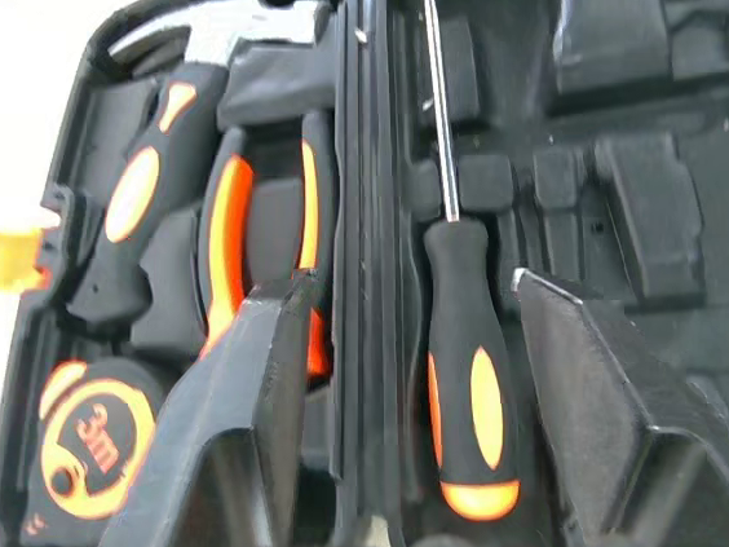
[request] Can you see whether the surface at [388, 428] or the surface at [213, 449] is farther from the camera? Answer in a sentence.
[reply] Looking at the surface at [388, 428] and the surface at [213, 449], the one further back is the surface at [388, 428].
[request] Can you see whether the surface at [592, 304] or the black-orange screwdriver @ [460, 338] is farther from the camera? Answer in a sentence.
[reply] Looking at the surface at [592, 304] and the black-orange screwdriver @ [460, 338], the one further back is the black-orange screwdriver @ [460, 338].
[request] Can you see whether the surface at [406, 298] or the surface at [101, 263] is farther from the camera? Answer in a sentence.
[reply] Looking at the surface at [406, 298] and the surface at [101, 263], the one further back is the surface at [101, 263].
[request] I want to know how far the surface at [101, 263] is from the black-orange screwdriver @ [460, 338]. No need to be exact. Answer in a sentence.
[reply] The actual distance between the surface at [101, 263] and the black-orange screwdriver @ [460, 338] is close to 14 cm.
